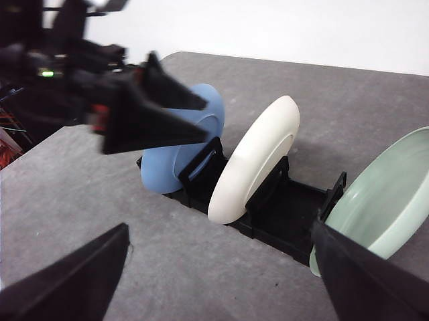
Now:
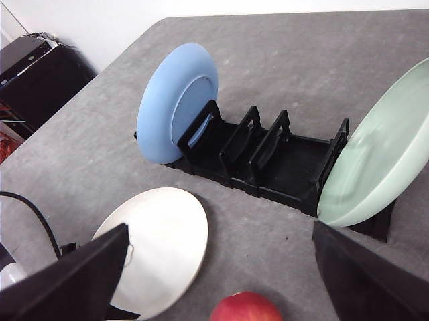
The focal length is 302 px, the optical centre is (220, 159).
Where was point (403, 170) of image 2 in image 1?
[395, 233]
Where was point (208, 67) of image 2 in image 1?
[217, 108]
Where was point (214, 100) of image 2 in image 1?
[218, 138]
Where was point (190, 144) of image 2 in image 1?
[190, 177]
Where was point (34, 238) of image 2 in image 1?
[20, 253]
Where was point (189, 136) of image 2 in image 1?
[191, 169]
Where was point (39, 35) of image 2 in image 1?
hidden
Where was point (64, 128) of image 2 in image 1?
[66, 145]
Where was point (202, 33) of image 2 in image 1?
[213, 70]
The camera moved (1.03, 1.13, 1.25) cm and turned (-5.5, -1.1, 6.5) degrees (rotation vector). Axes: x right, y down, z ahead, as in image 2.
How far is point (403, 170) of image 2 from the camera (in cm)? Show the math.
In image 1: (395, 233)
Lens distortion: small
Without the rotation = (395, 233) rotated by (5.5, 1.1, -6.5) degrees = (406, 183)
Shift in y = 183 − 170 = 13 px
Pixels from centre = 183 − 159 = 24 px
Depth = (focal length × move down − pixels from centre × move ahead) / shift = (302 × 1.13 − 24 × 1.25) / 13 = (341.26 − 30) / 13 = 311.26 / 13 = 23.9 cm
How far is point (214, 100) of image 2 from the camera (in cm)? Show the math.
In image 1: (218, 138)
Lens distortion: small
Without the rotation = (218, 138) rotated by (5.5, 1.1, -6.5) degrees = (220, 109)
Shift in y = 109 − 100 = 9 px, too small to triangulate
Depth ≈ 52.2 cm
